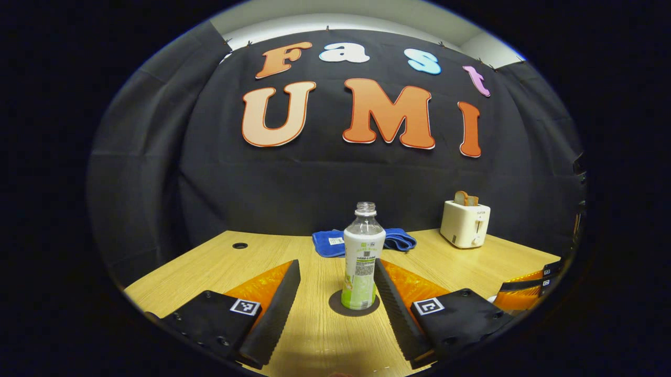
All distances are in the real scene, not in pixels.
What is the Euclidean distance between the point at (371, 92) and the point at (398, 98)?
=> Just about 0.101 metres.
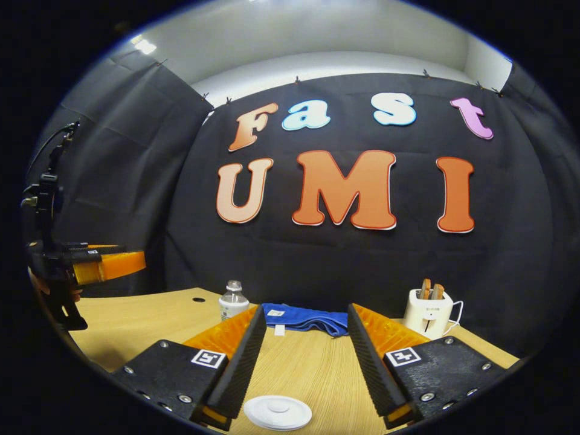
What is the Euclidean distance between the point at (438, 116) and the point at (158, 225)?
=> Just about 1.393 metres.
